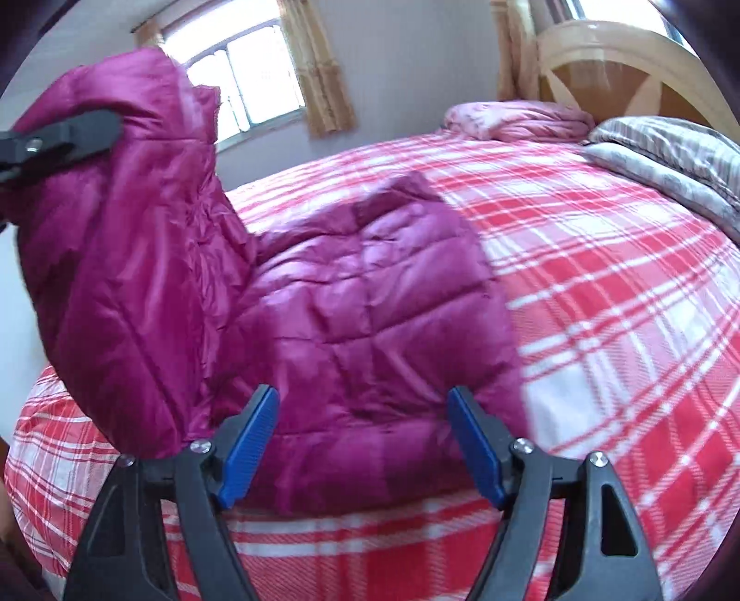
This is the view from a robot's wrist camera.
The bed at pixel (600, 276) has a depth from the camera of 7.1 inches.
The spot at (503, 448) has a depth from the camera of 2.7 inches.
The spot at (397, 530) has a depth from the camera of 4.0 inches.
